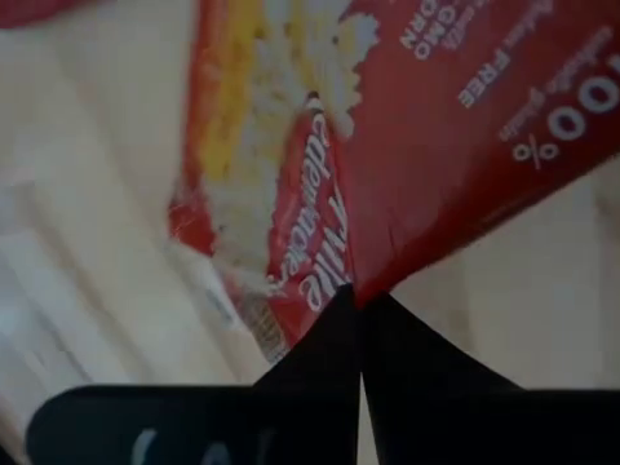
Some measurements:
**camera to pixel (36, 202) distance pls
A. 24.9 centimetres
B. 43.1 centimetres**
A. 24.9 centimetres

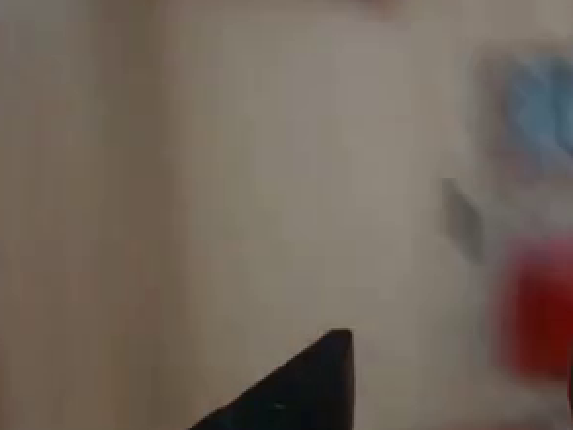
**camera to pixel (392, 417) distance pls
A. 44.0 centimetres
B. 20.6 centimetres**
B. 20.6 centimetres

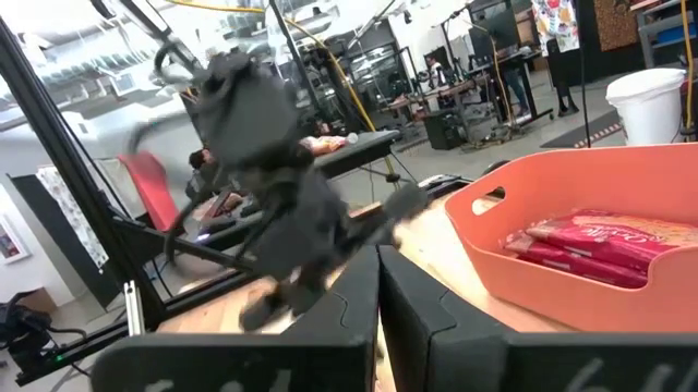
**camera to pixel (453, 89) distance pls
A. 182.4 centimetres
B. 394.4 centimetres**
B. 394.4 centimetres

